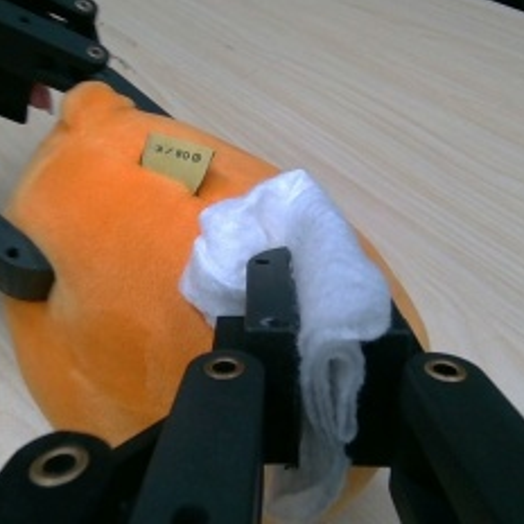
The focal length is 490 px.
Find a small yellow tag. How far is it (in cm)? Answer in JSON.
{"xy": [177, 161], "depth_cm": 12.8}
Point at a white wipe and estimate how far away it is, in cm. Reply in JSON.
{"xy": [310, 276], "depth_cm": 8.7}
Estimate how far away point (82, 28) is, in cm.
18.2
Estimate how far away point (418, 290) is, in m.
0.246
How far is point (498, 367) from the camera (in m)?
0.219
